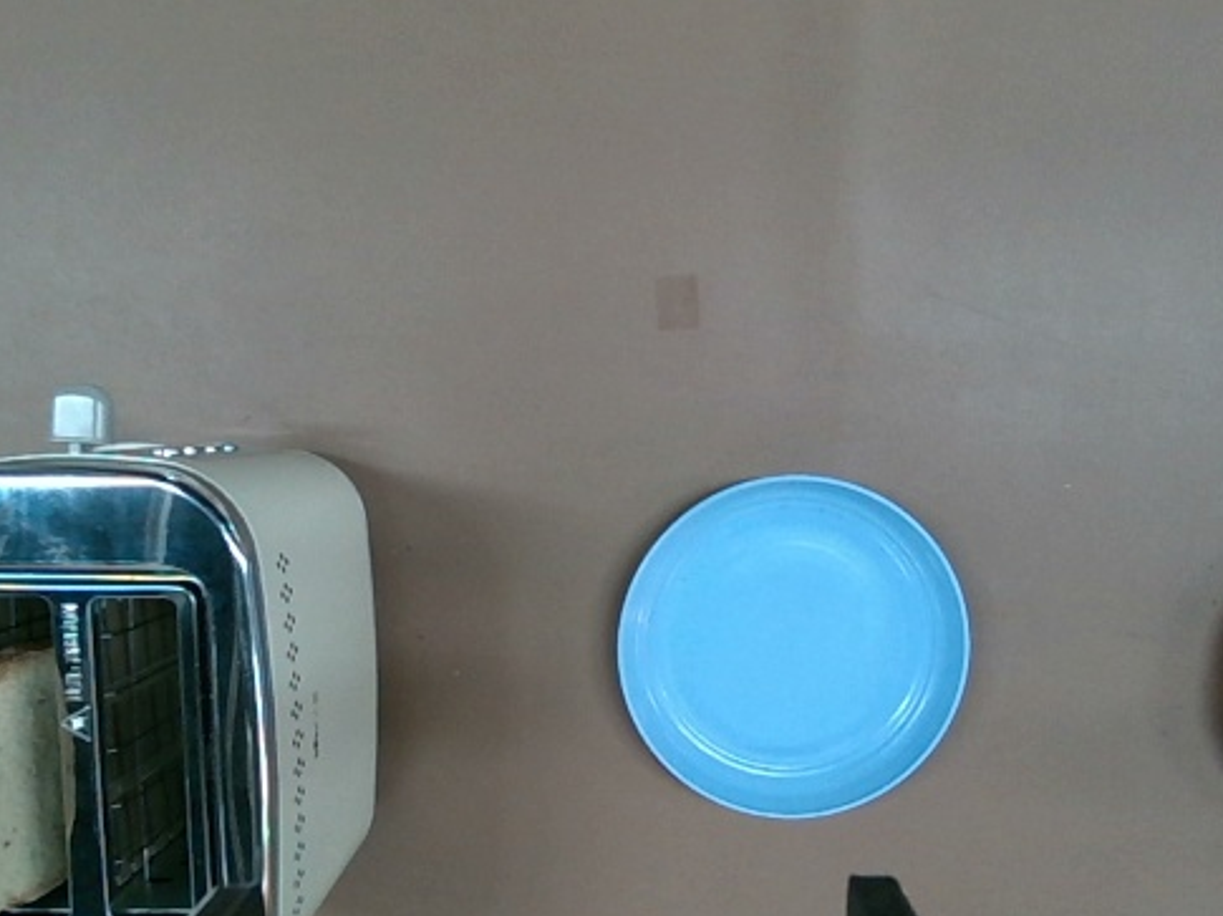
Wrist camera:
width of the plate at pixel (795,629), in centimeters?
I'd say 19.8 cm.
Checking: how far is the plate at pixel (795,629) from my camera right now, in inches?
Its depth is about 22.2 in.
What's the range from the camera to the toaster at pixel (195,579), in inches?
Roughly 15.3 in.
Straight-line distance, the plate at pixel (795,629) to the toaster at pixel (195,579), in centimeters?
approx 32.4 cm
